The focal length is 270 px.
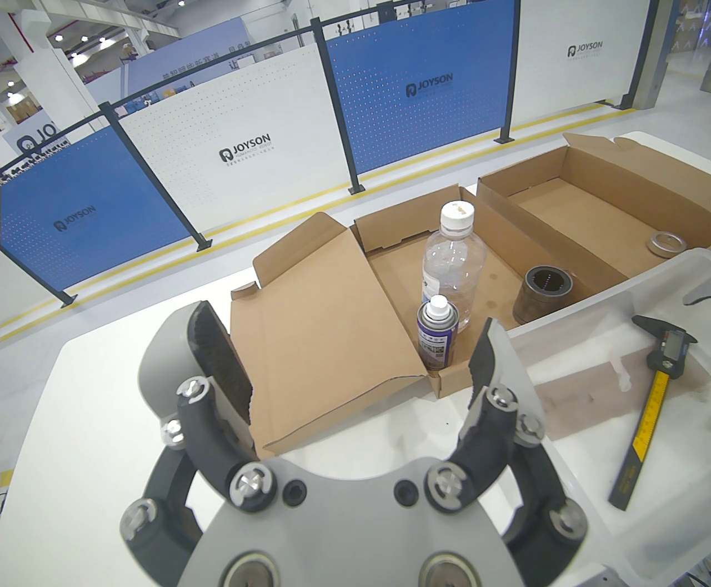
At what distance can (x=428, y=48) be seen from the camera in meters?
1.802

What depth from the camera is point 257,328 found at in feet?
1.485

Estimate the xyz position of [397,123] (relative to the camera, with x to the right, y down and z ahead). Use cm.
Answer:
(39.2, -148.9, 213.0)

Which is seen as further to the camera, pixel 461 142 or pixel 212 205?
pixel 461 142

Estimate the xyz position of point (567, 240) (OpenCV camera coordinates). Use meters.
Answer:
(0.298, -0.089, 0.352)

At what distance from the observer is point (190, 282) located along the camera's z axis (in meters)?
2.106

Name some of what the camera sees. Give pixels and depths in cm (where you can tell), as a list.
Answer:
- metal ring (667,242)
- small spray can (437,332): 28.2 cm
- clear bottle (451,260)

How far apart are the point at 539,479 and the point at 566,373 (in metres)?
0.310

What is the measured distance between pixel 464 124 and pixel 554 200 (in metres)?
2.305

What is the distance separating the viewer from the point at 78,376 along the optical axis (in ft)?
1.633

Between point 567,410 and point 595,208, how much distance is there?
0.403m

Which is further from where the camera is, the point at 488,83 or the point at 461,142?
the point at 461,142

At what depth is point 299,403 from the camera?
1.100ft

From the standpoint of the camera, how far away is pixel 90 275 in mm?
2355

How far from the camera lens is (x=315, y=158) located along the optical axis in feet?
7.116

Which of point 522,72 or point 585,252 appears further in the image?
point 522,72

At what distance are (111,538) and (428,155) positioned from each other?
9.717 feet

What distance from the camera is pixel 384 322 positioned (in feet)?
1.099
